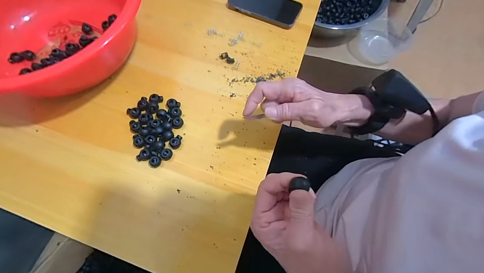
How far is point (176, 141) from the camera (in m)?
0.362
